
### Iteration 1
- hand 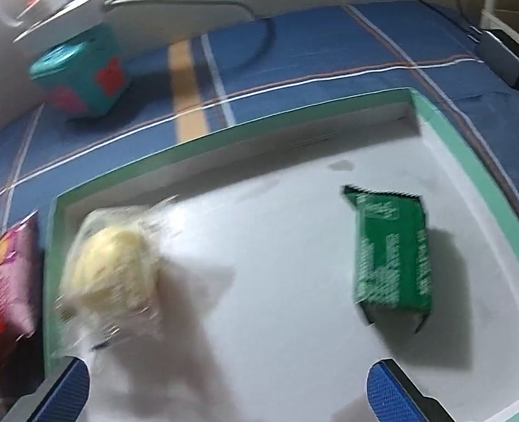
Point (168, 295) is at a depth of 19.7 cm.
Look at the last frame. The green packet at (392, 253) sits 16.4 cm from the camera.
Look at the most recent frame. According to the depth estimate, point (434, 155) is 23.0 cm from the camera.

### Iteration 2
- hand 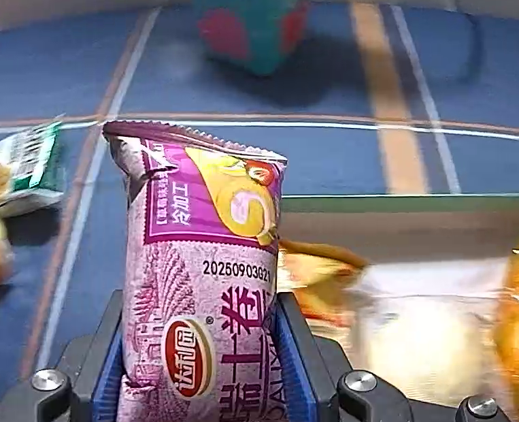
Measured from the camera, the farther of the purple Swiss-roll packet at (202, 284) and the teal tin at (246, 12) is the teal tin.

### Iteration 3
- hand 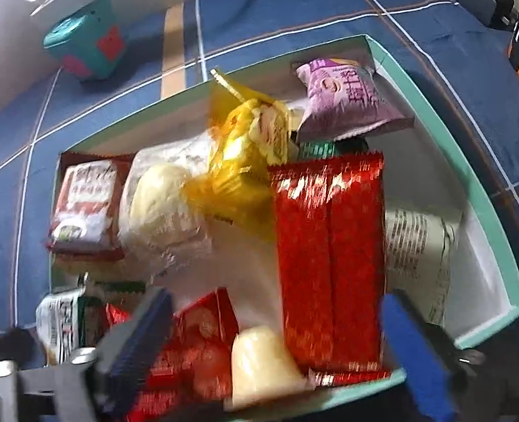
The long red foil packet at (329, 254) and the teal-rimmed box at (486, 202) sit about 10.0 cm from each other.
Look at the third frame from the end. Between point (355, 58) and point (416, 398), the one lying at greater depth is point (355, 58).
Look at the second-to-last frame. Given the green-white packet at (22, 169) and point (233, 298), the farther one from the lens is the green-white packet at (22, 169).
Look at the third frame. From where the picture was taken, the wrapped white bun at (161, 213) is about 17.1 cm away.
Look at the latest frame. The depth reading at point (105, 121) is 29.4 cm.
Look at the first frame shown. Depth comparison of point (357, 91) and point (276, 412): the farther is point (357, 91).
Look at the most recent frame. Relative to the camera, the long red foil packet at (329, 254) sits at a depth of 15.0 cm.
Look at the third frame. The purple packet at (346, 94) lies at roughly 16.7 cm from the camera.
